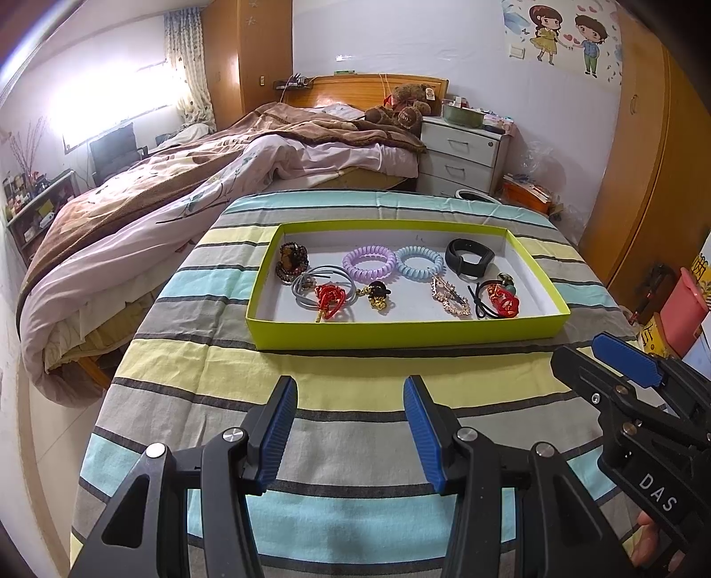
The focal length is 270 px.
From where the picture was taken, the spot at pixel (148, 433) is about 0.14 metres away.
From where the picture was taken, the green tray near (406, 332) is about 0.19 metres away.
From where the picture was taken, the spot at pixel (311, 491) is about 0.13 metres away.
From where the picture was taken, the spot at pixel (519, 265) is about 0.28 metres away.
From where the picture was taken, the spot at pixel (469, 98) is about 1.17 metres away.
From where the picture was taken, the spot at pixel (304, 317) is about 0.23 metres away.
